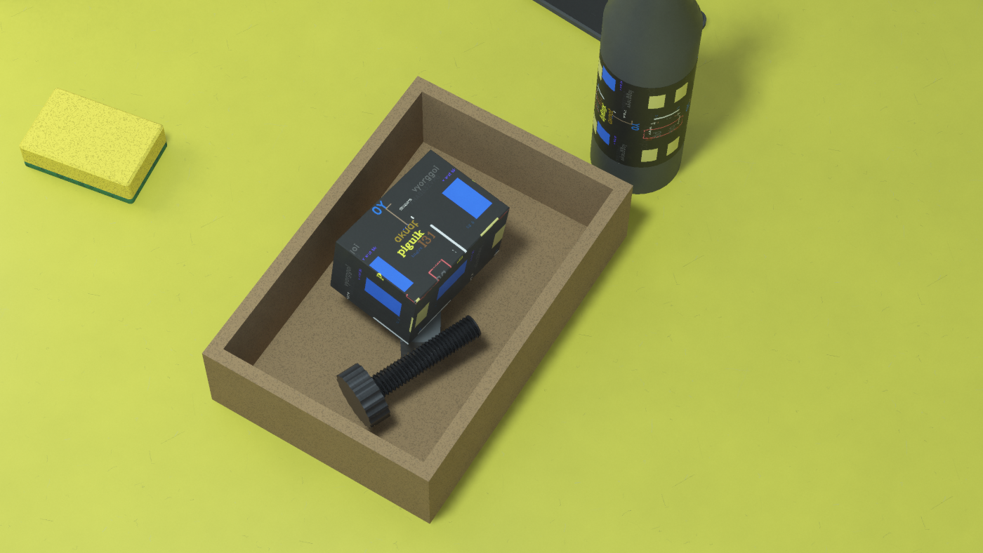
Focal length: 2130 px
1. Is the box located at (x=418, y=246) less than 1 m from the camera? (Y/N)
N.
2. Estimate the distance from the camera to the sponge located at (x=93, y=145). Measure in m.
1.74
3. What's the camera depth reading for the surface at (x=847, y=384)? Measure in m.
1.67
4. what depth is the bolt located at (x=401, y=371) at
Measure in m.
1.62
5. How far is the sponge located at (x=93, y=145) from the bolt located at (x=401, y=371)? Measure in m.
0.33
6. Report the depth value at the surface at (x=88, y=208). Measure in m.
1.74
